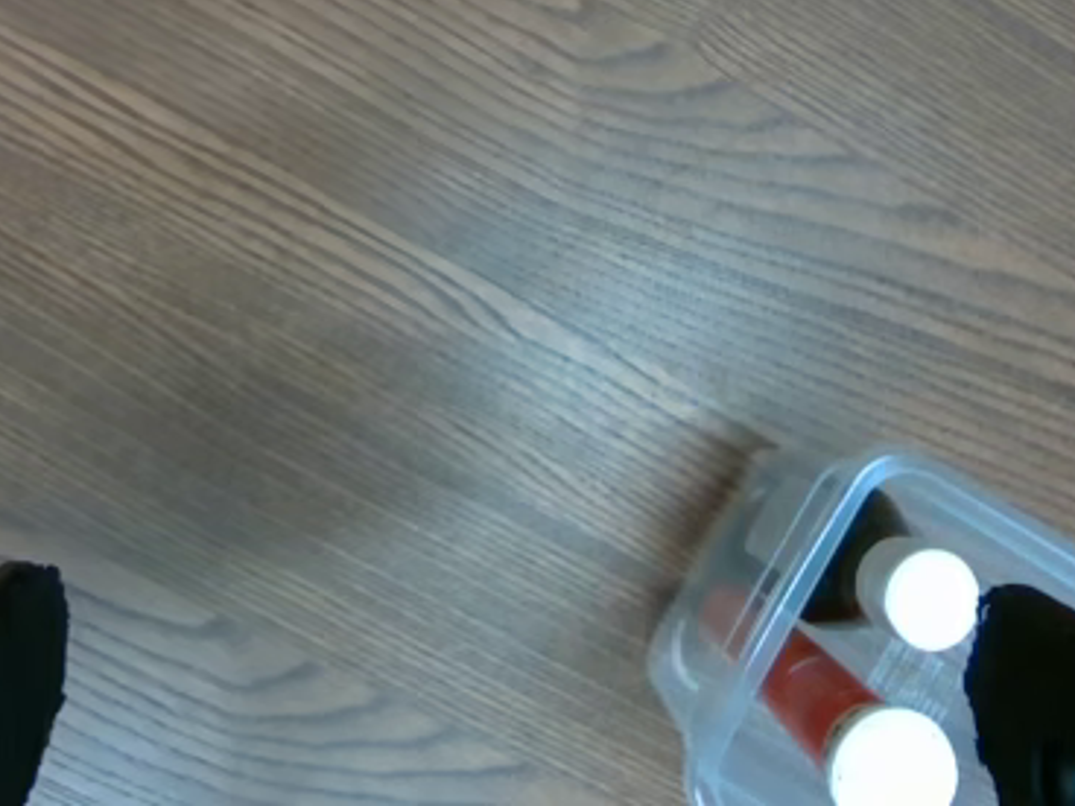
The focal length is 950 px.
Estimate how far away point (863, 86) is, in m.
0.403
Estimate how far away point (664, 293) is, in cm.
38.7
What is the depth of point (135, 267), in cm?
35.9
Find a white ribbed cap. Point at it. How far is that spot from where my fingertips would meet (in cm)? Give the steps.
Where the fingertips would meet: pixel (505, 619), depth ≈ 9.5 cm
White ribbed cap: pixel (898, 743), depth ≈ 25.0 cm
Forward = object depth − fingertip depth = 25.0 − 9.5 = 15.5 cm
Right of the fingertips ≈ 10.3 cm
Down from the fingertips ≈ 8.8 cm
Total distance = √(forward² + right² + down²) = √(15.5² + 10.3² + 8.8²) = 20.6 cm
